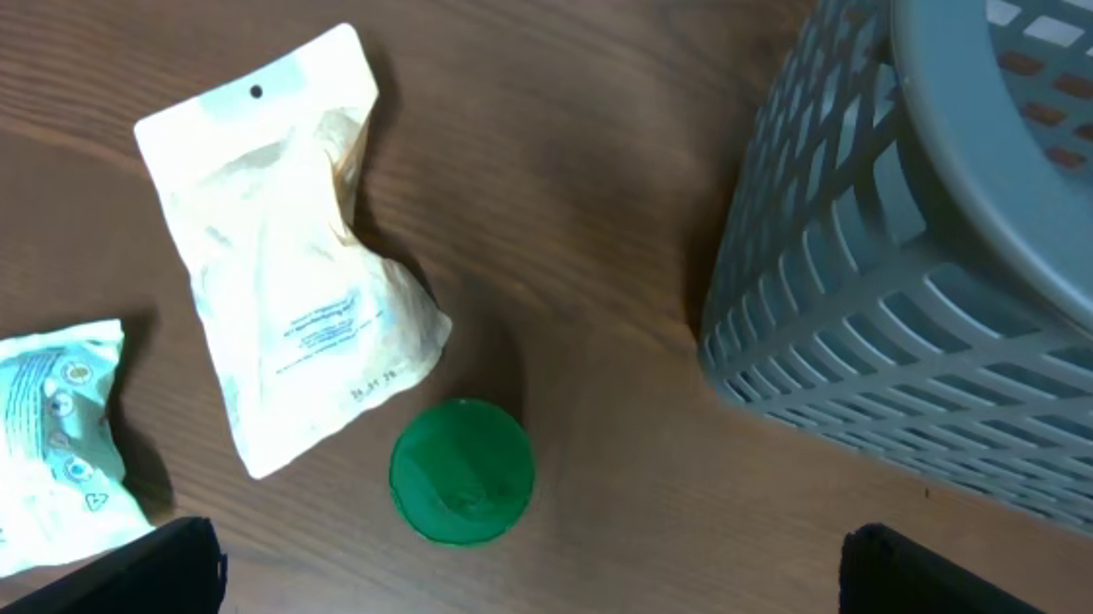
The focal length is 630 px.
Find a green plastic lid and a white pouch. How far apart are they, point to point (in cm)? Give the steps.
Green plastic lid: at (461, 459), depth ≈ 28.2 cm
White pouch: at (55, 515), depth ≈ 29.5 cm
Difference across the image ≈ 19.6 cm
Depth difference = 29.5 − 28.2 = 1.3 cm
Distance = √(difference across the image² + depth difference²) = √(19.6² + 1.3²) = 19.6 cm
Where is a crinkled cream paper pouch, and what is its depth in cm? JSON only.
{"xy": [327, 329], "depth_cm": 33.5}
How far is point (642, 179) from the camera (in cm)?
42.8
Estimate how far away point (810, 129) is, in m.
0.24
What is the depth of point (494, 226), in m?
0.41
